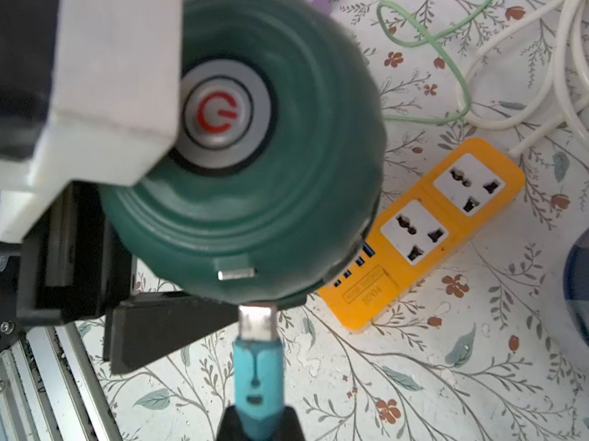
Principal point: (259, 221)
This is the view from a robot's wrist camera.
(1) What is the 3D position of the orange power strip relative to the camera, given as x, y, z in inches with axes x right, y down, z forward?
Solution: [6.0, -0.9, 10.5]
